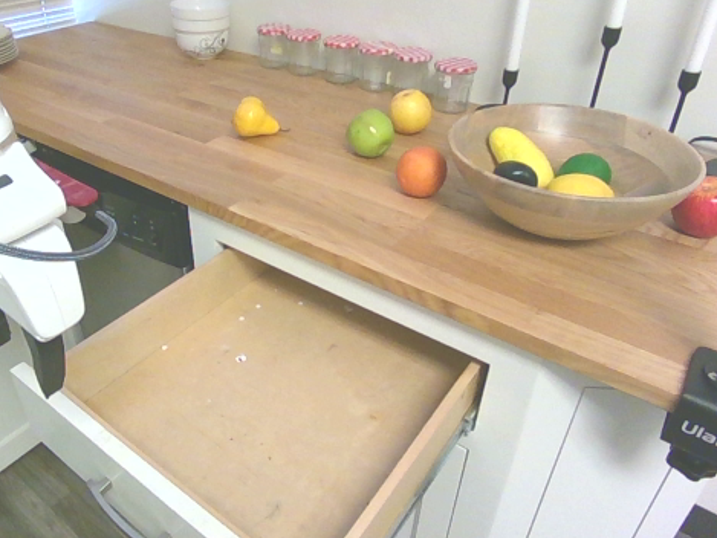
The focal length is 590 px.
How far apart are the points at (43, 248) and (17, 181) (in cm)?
4.9
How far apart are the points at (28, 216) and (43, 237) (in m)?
0.021
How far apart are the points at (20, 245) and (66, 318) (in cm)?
6.3
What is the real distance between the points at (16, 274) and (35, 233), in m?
0.031
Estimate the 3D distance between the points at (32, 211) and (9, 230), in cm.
1.9
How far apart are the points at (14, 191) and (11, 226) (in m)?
0.028
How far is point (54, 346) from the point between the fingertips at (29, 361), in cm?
7.6
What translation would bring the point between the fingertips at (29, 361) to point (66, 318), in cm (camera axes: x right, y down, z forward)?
7.3, -5.5, -11.4
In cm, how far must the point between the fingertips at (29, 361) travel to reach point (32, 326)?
14.7
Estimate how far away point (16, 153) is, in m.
0.414
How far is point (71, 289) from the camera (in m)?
0.410
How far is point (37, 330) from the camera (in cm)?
40.3
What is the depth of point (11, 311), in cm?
42.6
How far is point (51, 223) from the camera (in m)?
0.398
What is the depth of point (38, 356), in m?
0.463
